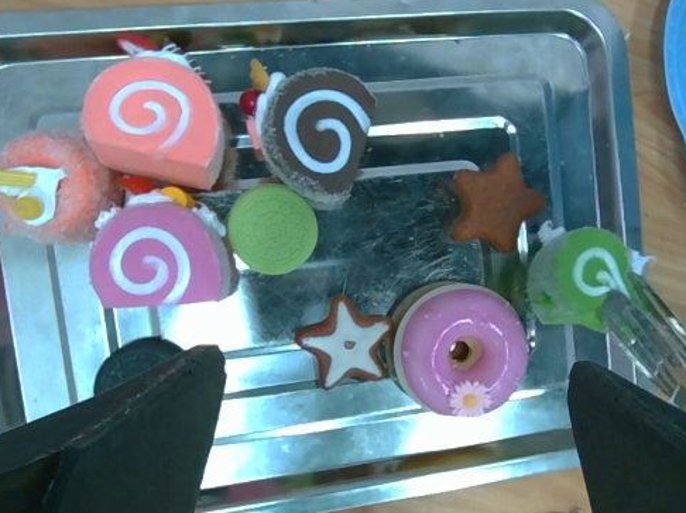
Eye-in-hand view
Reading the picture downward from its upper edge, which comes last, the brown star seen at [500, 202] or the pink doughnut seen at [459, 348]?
the pink doughnut
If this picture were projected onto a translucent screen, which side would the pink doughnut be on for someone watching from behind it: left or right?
left
